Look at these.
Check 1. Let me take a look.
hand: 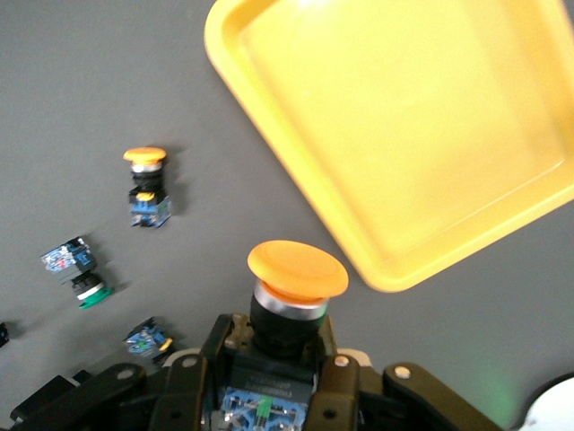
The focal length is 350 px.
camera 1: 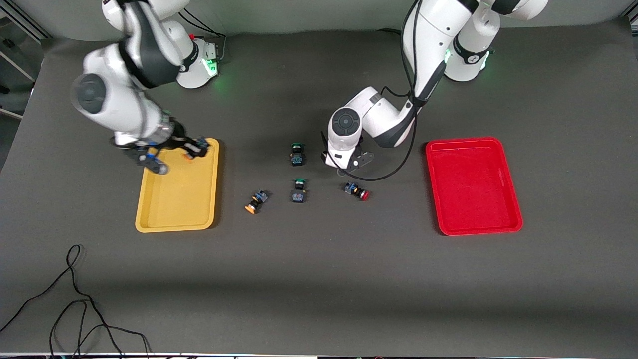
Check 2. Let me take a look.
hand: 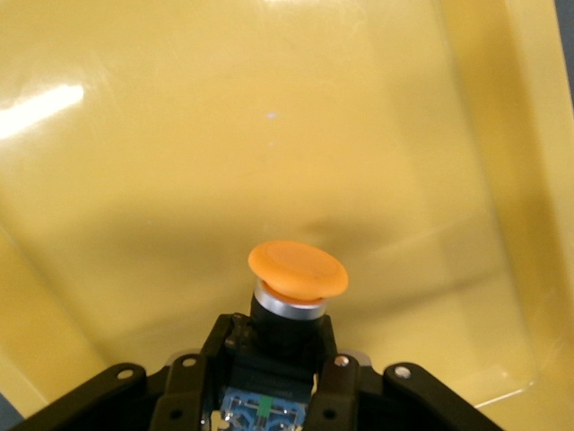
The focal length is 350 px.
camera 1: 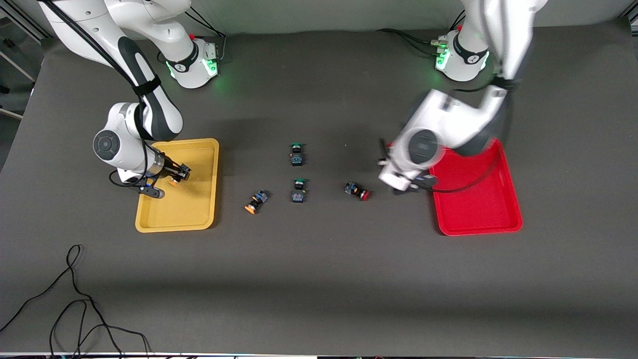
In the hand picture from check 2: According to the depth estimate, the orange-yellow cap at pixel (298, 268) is thirteen centimetres from the camera.
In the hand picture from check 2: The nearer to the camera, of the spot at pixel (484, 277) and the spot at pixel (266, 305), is the spot at pixel (266, 305).
